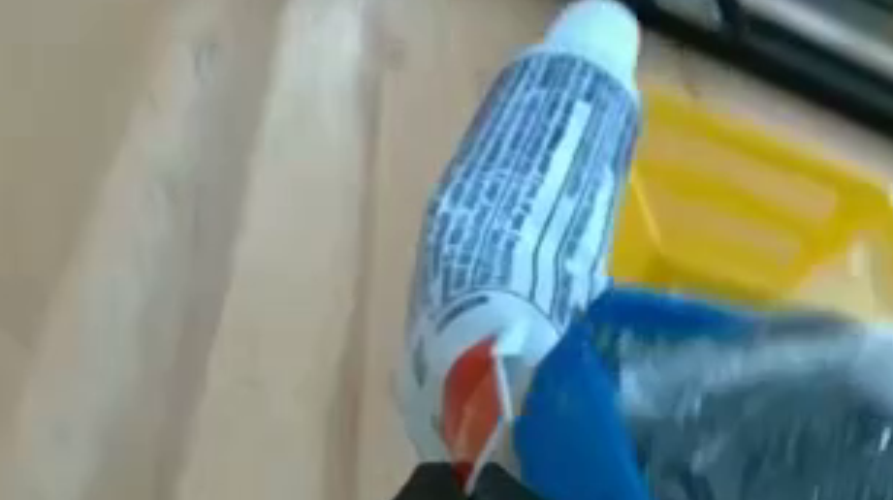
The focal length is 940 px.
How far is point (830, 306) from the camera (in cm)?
29.4
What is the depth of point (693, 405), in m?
0.244
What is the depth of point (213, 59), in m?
0.372
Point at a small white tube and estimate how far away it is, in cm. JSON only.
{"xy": [519, 222], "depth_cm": 11.5}
